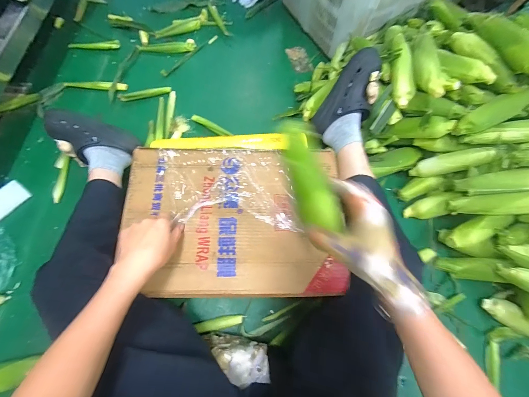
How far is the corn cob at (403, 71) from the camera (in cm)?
65.5
